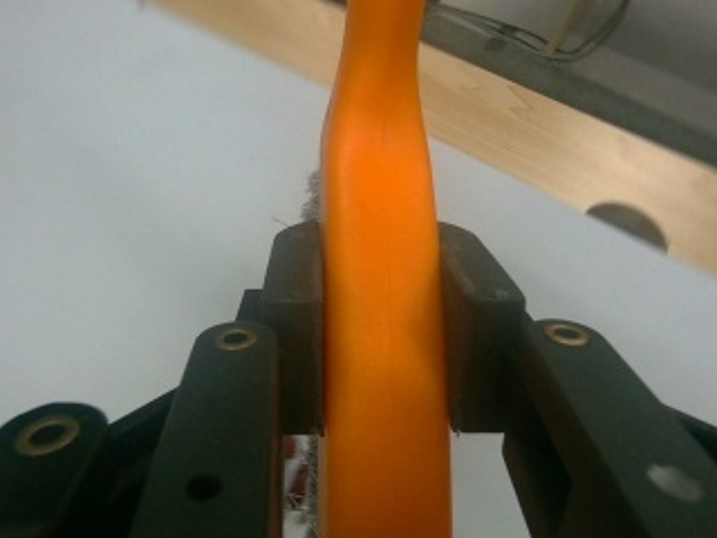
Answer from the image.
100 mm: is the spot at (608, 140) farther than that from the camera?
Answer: yep
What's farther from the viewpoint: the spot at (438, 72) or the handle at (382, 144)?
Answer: the spot at (438, 72)
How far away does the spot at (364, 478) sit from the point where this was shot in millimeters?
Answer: 79 mm
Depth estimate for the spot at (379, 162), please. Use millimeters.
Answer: 78 mm
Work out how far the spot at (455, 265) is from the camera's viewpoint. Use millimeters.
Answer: 86 mm
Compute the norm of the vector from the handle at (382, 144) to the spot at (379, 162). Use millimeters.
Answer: 3 mm
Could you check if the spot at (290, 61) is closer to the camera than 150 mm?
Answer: nope
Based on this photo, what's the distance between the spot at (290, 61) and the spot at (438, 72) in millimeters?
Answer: 104 mm
